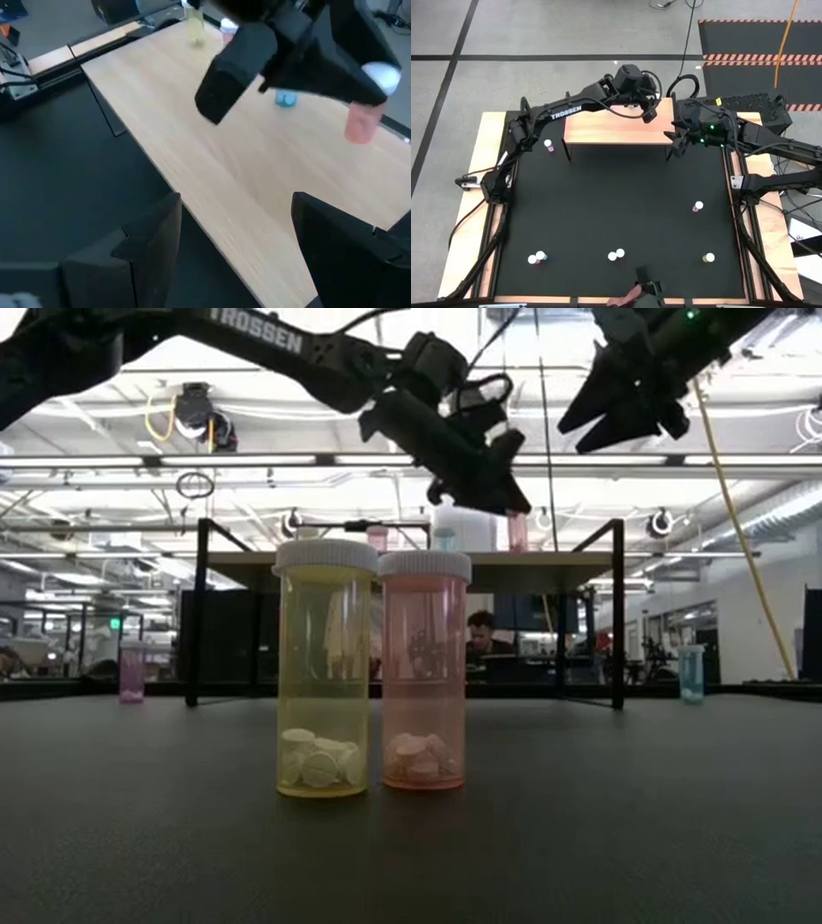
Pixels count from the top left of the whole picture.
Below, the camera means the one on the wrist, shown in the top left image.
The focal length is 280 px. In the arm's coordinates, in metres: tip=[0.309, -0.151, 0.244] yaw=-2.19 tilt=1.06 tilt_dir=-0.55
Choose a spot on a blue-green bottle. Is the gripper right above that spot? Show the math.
Blue-green bottle: pixel (285, 99)
Where the gripper would land: (241, 280)
Gap right in the image ≈ 0.059 m
Gap up in the image ≈ 0.172 m
Image right, in the arm's axes = (cos(yaw), sin(yaw)) = (cos(-2.19), sin(-2.19)) = (-0.580, -0.814)
Image up, in the arm's axes = (-sin(yaw), cos(yaw)) = (0.814, -0.580)
Move = gap right × image right + gap up × image up = 0.059 × (-0.580, -0.814) + 0.172 × (0.814, -0.580) = (0.106, -0.148) m
Goal = tip + move = (0.309, -0.151) + (0.106, -0.148) = (0.415, -0.299) m
Distance to move = √(0.106² + (-0.148)²) = 0.182 m
Lined up (within 0.02 m)? 0.182 ≥ 0.02, so no
